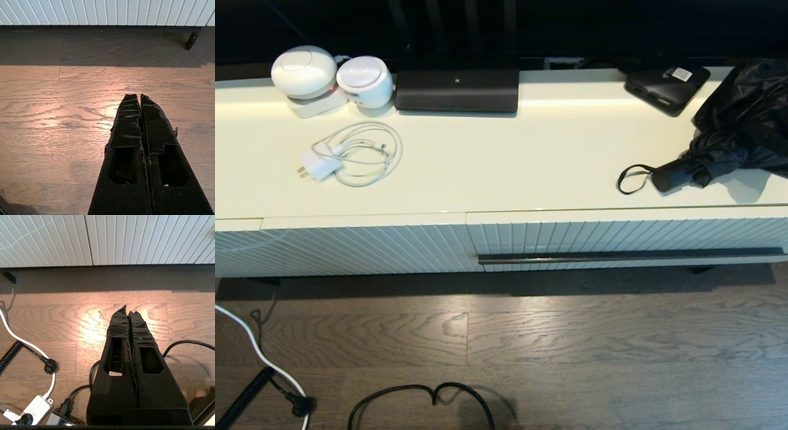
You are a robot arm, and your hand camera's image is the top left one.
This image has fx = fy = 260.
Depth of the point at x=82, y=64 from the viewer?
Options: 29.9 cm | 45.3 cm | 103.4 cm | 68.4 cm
68.4 cm
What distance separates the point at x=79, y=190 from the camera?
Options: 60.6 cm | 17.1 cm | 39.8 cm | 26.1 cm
60.6 cm
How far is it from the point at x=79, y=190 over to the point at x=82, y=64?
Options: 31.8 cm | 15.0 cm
31.8 cm
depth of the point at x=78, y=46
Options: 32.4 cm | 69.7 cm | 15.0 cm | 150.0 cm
69.7 cm
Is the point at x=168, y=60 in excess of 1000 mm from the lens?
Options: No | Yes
No
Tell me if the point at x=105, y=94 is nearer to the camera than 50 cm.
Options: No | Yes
No
